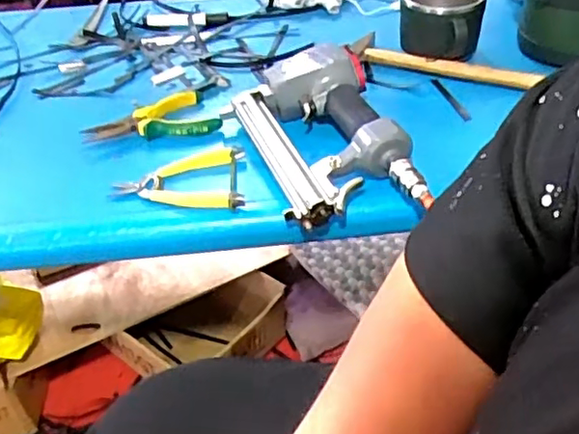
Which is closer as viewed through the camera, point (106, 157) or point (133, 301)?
point (106, 157)

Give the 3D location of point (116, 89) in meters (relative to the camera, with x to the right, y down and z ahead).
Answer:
(-0.231, -0.171, 0.814)

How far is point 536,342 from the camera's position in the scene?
246 millimetres

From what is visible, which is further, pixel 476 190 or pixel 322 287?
pixel 322 287

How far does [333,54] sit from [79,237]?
340mm

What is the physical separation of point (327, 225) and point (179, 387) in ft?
0.729

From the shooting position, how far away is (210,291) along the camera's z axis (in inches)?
41.89

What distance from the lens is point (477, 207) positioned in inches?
11.61

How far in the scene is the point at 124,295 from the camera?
3.359 feet

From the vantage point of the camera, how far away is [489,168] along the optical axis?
0.972 ft

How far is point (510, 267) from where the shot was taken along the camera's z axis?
28.4 cm

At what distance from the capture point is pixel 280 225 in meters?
0.585

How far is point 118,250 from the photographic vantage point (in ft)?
1.919

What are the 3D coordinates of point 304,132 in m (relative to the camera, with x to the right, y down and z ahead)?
(0.017, -0.096, 0.691)

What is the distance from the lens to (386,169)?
1.931 ft

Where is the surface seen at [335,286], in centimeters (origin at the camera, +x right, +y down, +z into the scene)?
(7.8, 11.8, 103.2)

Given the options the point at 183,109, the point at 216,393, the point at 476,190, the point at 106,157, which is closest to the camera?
the point at 476,190

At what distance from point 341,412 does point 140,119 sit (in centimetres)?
49.9

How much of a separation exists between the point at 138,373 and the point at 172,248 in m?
0.533

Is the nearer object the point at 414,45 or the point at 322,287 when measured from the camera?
the point at 414,45

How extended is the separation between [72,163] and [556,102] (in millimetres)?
531

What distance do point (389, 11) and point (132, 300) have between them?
0.627 m

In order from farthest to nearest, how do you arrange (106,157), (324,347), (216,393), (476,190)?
(324,347) > (106,157) > (216,393) > (476,190)
